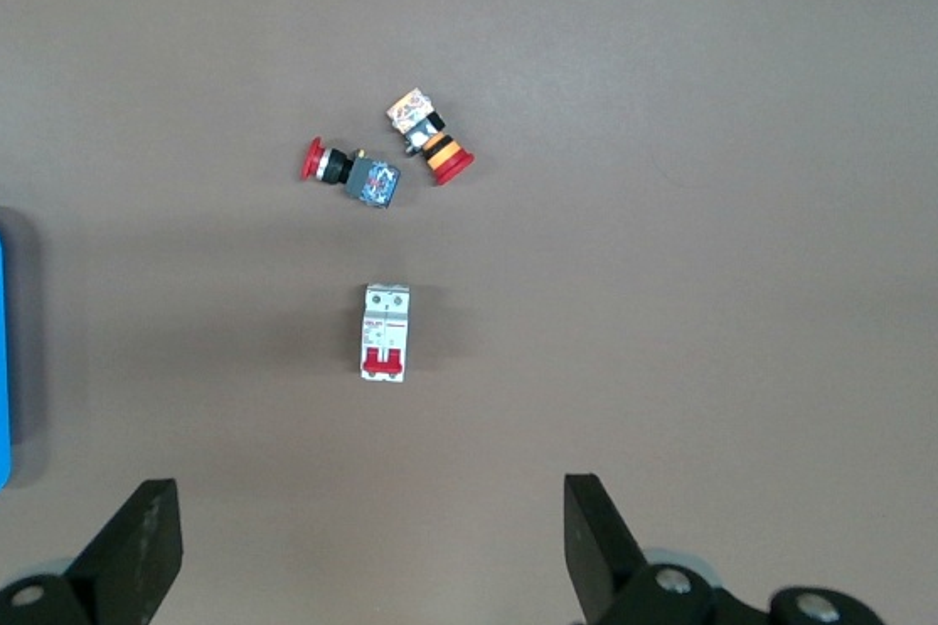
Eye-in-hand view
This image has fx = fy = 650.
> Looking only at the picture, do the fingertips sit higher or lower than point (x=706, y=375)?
lower
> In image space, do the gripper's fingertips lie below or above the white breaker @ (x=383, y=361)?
below
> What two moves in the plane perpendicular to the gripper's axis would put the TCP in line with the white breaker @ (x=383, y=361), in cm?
left by 1.1 centimetres / down by 7.0 centimetres
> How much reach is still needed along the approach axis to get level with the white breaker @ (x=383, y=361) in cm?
35.0 centimetres
